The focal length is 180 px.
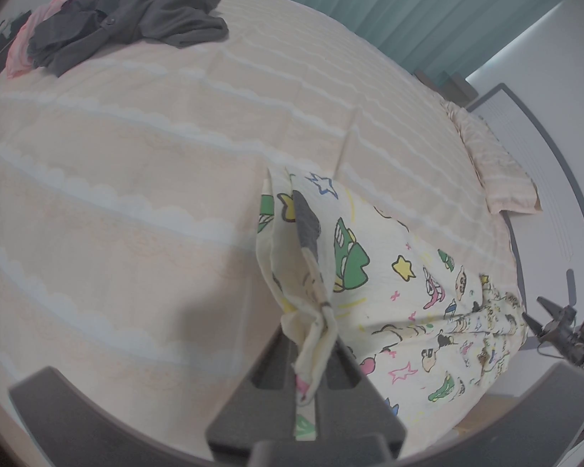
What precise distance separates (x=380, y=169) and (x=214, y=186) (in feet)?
0.611

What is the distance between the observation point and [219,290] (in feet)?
0.347

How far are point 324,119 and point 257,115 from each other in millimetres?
85

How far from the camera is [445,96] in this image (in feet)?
3.022

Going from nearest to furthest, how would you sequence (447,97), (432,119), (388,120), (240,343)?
(240,343) < (388,120) < (432,119) < (447,97)

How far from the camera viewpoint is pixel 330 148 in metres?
0.179

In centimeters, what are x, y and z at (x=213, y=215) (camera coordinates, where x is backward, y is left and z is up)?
(-11.7, 5.2, 1.1)

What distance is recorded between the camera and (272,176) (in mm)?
139

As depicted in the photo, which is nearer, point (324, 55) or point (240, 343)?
point (240, 343)

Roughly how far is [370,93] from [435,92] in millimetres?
1042

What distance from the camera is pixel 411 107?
38.2cm

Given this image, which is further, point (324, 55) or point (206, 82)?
point (324, 55)

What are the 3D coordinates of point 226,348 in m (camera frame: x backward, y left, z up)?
(-0.097, 0.039, -0.067)

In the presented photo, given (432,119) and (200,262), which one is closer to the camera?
(200,262)

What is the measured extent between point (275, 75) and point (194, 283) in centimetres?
25.2

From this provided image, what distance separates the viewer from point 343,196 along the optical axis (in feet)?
0.485

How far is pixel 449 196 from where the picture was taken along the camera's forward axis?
0.279 metres

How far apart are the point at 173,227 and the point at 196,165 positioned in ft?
0.161

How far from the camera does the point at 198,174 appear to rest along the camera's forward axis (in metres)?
0.121

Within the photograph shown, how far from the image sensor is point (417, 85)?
2.057ft

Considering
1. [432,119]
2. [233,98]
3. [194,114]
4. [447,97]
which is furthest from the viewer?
[447,97]

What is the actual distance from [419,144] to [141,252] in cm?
44.2

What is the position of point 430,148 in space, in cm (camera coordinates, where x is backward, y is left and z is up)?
(-31.9, -30.7, 18.6)
